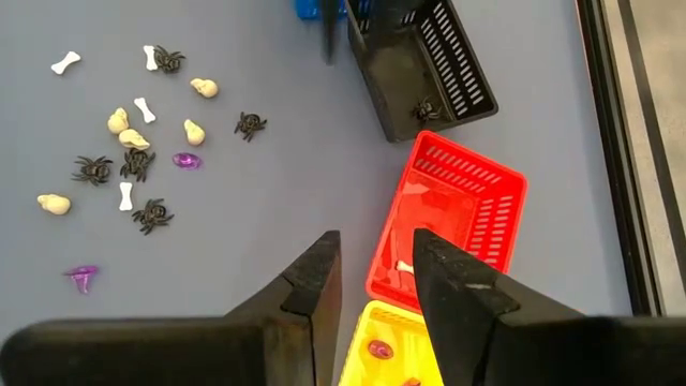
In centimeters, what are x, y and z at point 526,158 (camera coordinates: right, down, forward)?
(21.2, -3.9, 39.4)

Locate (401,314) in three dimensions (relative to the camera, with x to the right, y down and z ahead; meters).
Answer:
(0.047, 0.096, 0.273)

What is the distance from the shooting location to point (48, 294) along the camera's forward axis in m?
0.28

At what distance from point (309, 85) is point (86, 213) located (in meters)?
0.24

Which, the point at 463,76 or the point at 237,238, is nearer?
the point at 237,238

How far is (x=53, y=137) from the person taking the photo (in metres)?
0.31

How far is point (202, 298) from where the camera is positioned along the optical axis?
0.30 m

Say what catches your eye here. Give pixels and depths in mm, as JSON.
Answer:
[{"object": "red basket", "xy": [450, 214], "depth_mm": 358}, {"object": "yellow basket", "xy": [387, 343], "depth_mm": 317}]

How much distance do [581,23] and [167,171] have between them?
539mm

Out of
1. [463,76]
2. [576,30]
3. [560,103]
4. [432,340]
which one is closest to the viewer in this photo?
[432,340]

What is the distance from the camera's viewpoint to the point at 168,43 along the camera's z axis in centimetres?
34.5

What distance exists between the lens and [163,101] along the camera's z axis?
331 mm

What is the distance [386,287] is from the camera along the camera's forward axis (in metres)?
0.32

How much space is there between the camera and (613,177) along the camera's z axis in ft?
1.33

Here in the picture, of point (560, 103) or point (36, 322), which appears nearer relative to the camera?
point (36, 322)

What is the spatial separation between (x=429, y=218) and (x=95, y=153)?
31.9cm

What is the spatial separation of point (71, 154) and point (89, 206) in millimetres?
50

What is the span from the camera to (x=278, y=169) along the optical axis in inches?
13.28
